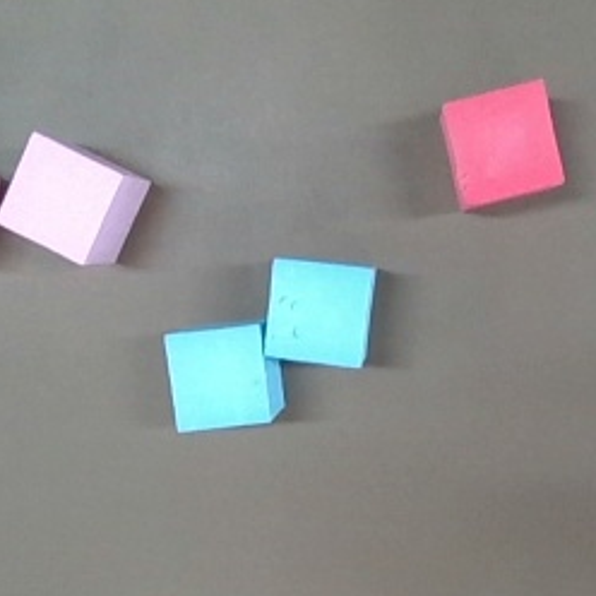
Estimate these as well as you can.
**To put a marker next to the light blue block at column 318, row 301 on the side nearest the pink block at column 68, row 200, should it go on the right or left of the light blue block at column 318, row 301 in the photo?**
left

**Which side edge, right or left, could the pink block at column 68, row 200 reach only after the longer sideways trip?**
right

